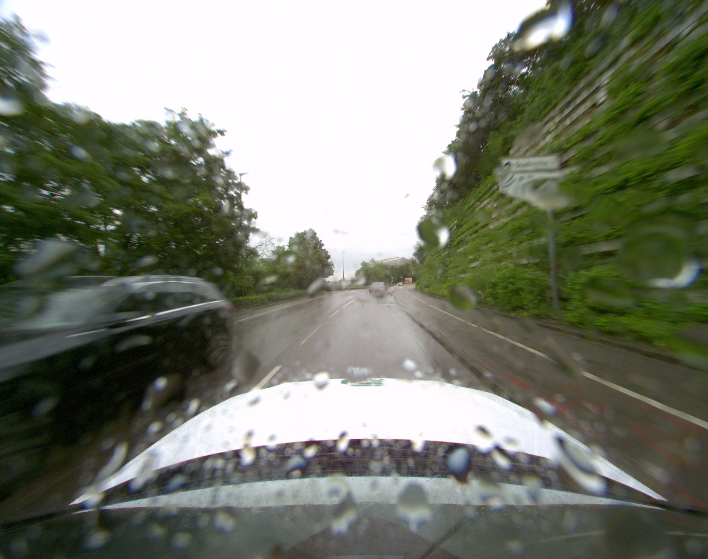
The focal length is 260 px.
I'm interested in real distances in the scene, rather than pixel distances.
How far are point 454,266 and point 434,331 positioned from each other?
51.6 ft

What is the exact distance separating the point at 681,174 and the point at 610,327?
10.9 ft

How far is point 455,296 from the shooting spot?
571 inches

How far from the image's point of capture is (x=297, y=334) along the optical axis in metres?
7.60

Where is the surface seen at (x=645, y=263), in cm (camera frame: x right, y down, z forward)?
(588, -28, 544)

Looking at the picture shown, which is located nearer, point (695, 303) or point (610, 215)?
point (695, 303)

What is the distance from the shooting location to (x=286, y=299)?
20447mm

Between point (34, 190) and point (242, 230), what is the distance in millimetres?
6535

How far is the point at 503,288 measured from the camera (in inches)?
362

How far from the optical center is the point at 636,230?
5.76 metres

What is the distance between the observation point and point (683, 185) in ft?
16.8

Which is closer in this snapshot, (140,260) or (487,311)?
(140,260)

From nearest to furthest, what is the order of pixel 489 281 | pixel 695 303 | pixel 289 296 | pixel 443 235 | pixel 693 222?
pixel 695 303 → pixel 693 222 → pixel 489 281 → pixel 289 296 → pixel 443 235

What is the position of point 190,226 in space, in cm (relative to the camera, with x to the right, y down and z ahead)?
(-550, -167, 866)

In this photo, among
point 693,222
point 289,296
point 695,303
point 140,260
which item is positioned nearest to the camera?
point 695,303

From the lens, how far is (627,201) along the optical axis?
19.6 feet

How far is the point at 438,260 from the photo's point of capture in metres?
26.7

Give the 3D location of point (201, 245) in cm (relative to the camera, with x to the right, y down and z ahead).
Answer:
(-530, -108, 893)

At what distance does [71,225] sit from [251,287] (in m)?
12.3

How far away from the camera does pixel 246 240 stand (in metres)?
12.0

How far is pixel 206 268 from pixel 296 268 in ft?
50.6

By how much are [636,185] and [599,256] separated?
188cm

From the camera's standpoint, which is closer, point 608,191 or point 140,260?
point 608,191
